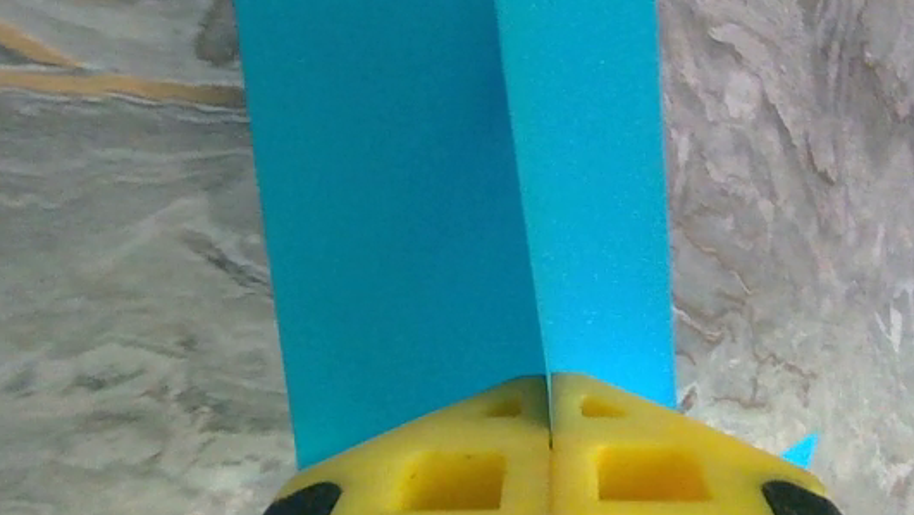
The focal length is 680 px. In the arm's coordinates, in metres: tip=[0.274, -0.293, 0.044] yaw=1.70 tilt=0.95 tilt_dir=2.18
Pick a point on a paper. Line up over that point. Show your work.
Paper: pixel (443, 193)
Going straight down, the gripper lands at: (430, 372)
Error right in the picture ~ 0.003 m
Error up in the picture ~ 0.029 m
Picture right, in the arm's axes = (cos(yaw), sin(yaw)) = (cos(1.70), sin(1.70)) = (-0.129, 0.992)
Picture up, in the arm's axes = (-sin(yaw), cos(yaw)) = (-0.992, -0.129)
Move = error right * picture right + error up * picture up = 0.003 * (-0.129, 0.992) + 0.029 * (-0.992, -0.129) = (-0.029, -0.001) m
Goal = tip + move = (0.274, -0.293) + (-0.029, -0.001) = (0.245, -0.294) m
Distance to move = sqrt((-0.029)**2 + (-0.001)**2) = 0.029 m
Lined up to begin with (within 0.02 m)? 0.029 >= 0.02, so no
